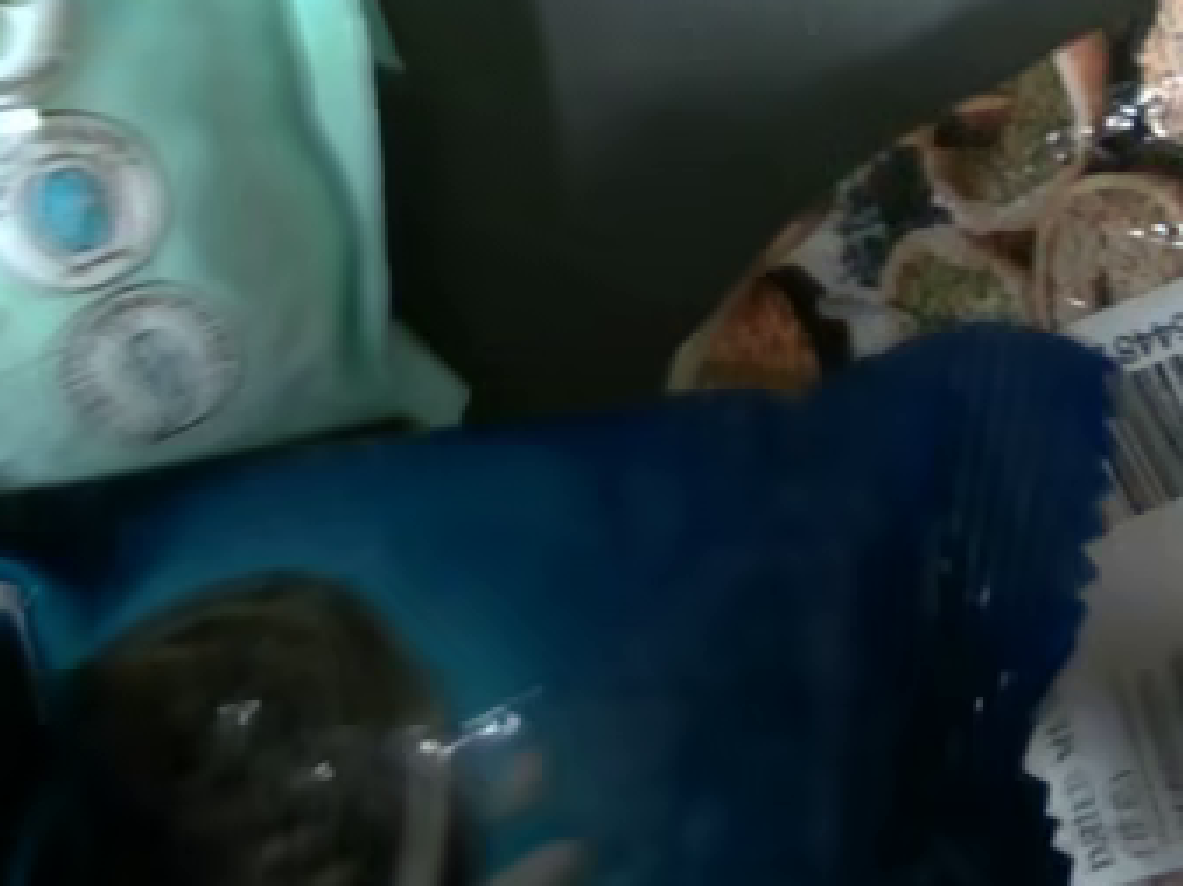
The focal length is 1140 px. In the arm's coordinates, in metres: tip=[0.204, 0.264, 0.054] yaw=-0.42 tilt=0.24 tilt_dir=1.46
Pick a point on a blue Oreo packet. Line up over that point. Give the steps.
Blue Oreo packet: pixel (603, 670)
Where the gripper would land: (592, 697)
Gap right in the image ~ 0.001 m
Gap up in the image ~ 0.009 m
Image right, in the arm's axes = (cos(yaw), sin(yaw)) = (cos(-0.42), sin(-0.42)) = (0.913, -0.408)
Image up, in the arm's axes = (-sin(yaw), cos(yaw)) = (0.408, 0.913)
Move = gap right * image right + gap up * image up = 0.001 * (0.913, -0.408) + 0.009 * (0.408, 0.913) = (0.005, 0.008) m
Target = tip + move = (0.204, 0.264) + (0.005, 0.008) = (0.209, 0.272) m
Length of the move = sqrt(0.005**2 + 0.008**2) = 0.009 m
Already lined up (within 0.02 m)? 0.009 < 0.02, so yes
